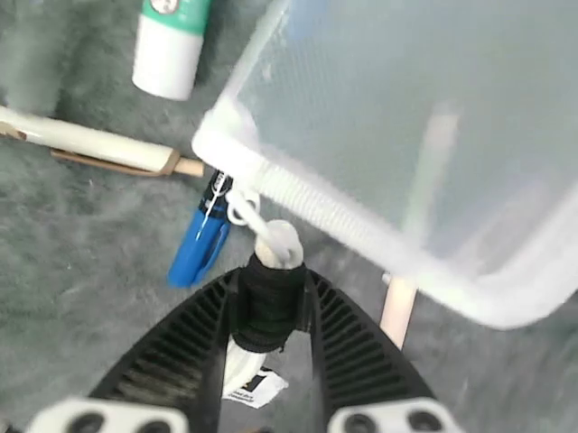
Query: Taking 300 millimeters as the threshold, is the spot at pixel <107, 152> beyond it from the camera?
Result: No.
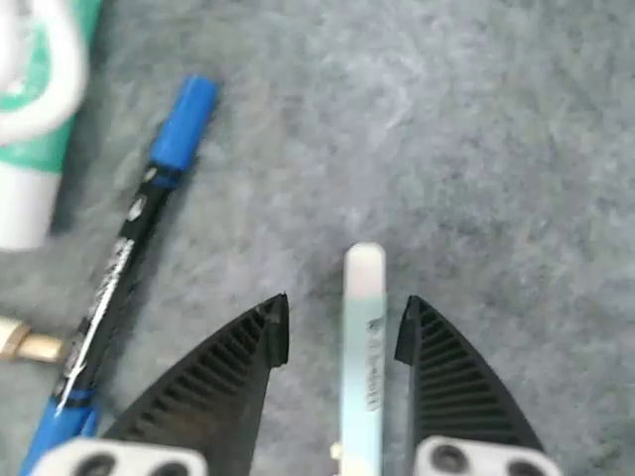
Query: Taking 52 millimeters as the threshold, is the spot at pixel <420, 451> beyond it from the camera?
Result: Yes.
